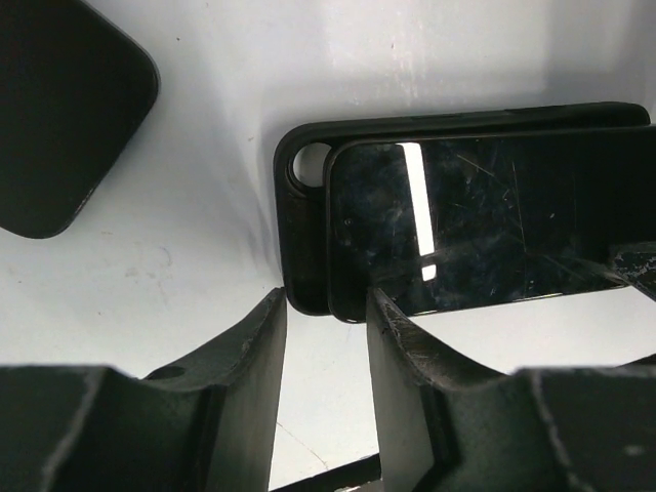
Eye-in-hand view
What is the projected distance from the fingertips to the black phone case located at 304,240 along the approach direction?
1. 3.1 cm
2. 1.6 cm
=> 2. 1.6 cm
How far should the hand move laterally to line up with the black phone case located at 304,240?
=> left 0.8 cm
